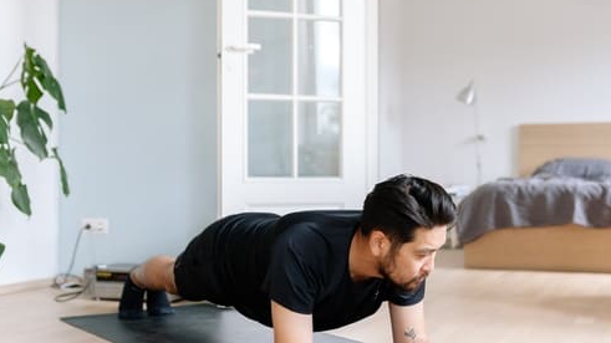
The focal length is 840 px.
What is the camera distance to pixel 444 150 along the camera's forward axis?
7.85m

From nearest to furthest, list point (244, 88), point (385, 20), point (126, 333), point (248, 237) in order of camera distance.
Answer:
point (248, 237) < point (126, 333) < point (244, 88) < point (385, 20)

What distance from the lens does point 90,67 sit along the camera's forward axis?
451 centimetres

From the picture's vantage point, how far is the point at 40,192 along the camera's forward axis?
443 cm

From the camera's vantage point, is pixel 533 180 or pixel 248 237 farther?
pixel 533 180

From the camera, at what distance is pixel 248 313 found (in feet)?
7.96

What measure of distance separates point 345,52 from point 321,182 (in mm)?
663

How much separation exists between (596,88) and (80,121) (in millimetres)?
4830

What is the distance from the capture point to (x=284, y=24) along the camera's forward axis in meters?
4.20

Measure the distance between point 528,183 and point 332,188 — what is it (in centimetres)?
208

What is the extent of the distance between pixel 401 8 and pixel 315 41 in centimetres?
403

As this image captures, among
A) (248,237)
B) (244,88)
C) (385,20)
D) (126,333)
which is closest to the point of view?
(248,237)

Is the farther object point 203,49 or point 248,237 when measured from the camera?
point 203,49

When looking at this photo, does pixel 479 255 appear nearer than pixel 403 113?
Yes

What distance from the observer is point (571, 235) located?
5.50 metres

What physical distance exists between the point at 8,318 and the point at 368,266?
195 centimetres

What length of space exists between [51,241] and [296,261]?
9.55 feet

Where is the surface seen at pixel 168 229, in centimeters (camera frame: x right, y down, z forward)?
(-73, 31, 446)

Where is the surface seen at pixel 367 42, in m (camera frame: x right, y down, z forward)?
(0.32, -0.65, 4.26)

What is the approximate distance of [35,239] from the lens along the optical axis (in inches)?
173

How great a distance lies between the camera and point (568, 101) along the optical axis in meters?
7.53

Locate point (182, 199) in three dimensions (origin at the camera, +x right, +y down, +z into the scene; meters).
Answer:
(-0.65, 0.15, 4.46)

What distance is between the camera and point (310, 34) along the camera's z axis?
4237 millimetres
